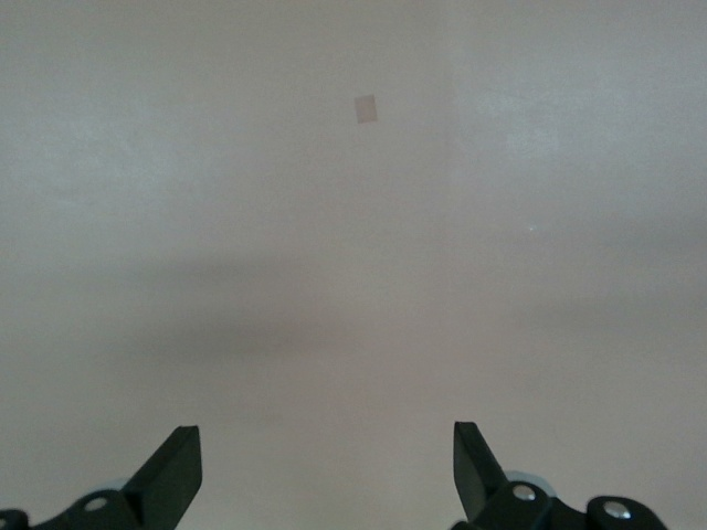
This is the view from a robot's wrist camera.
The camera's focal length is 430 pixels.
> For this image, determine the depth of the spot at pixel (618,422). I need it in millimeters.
565
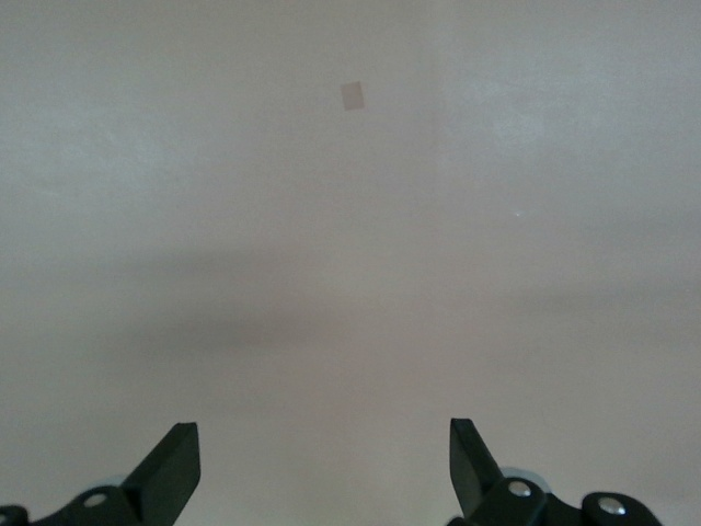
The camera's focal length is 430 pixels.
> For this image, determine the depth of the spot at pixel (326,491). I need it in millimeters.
611
